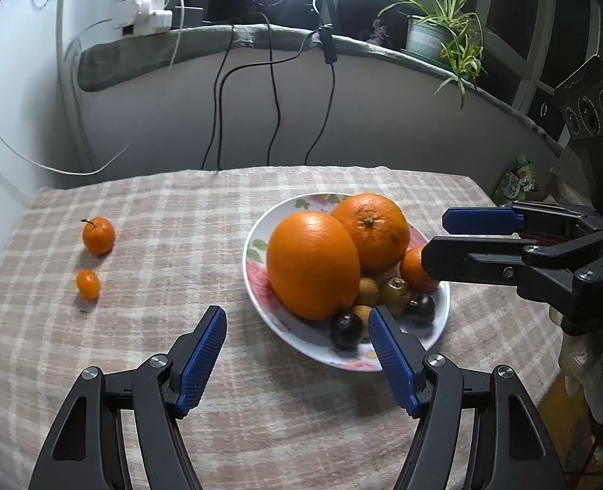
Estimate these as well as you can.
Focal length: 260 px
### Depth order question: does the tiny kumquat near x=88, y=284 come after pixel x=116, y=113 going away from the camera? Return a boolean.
False

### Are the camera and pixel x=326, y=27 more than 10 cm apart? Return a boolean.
True

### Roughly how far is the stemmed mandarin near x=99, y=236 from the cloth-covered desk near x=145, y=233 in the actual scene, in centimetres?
5.1

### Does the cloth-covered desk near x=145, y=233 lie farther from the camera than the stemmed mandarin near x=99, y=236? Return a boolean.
True

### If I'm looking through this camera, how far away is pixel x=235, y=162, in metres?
0.459

